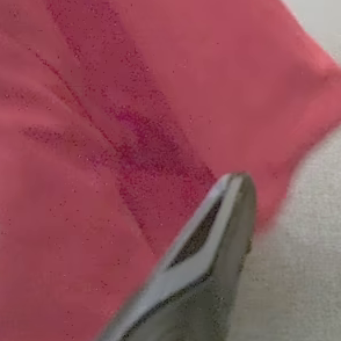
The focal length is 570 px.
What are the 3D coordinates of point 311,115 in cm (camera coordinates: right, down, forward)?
(5.5, -2.2, 22.8)

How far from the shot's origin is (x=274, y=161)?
22.9 centimetres

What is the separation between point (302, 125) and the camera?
0.23 metres

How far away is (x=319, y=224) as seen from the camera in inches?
12.72

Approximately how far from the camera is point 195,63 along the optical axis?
220mm

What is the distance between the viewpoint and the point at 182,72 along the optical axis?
0.22 metres

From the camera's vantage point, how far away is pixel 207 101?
223 mm

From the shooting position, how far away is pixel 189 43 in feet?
0.72

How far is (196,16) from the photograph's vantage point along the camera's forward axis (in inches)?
8.55

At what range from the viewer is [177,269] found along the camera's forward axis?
9.0 centimetres
